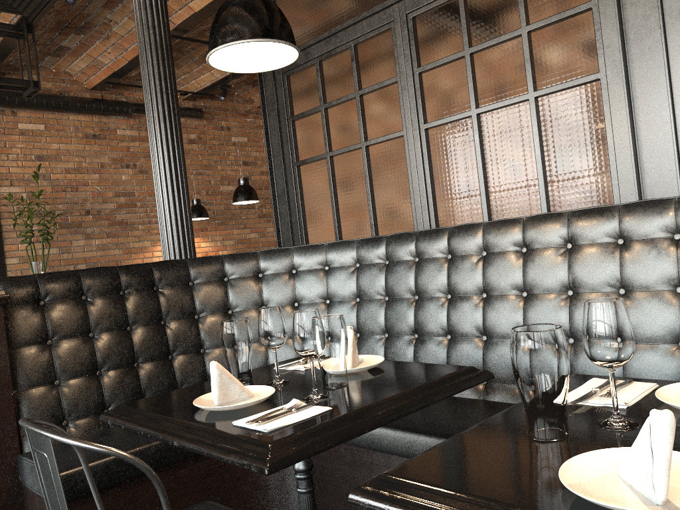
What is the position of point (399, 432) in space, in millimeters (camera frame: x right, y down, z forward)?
(210, 629, 2085)

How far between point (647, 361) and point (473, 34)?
1774 millimetres

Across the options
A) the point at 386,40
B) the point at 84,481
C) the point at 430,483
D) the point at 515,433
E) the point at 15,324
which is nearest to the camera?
the point at 430,483

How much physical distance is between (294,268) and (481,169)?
1.08m

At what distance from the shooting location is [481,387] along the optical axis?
2.38 meters

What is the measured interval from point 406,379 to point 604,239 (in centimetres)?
92

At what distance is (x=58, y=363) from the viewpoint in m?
2.52

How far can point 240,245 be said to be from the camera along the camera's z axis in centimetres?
861

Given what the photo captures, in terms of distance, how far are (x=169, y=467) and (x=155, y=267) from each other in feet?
3.35

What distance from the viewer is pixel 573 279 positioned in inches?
84.5

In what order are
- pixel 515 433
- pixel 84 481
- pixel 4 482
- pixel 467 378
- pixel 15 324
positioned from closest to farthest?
pixel 515 433
pixel 467 378
pixel 84 481
pixel 4 482
pixel 15 324

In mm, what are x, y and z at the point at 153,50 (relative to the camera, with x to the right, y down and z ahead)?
(-1112, -1219, 3504)

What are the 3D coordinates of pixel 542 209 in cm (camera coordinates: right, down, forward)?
(93, -21, 271)

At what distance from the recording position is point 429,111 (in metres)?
3.14

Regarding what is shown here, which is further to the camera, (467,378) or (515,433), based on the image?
(467,378)

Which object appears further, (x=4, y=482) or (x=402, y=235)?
(x=402, y=235)

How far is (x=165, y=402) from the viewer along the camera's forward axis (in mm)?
1783

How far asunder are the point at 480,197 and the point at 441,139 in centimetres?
39

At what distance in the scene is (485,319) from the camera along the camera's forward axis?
2.39m

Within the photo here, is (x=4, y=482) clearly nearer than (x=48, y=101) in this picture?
Yes

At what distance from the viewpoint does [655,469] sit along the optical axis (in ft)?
2.60

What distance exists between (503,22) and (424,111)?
1.94 feet

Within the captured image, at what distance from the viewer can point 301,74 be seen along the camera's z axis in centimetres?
384
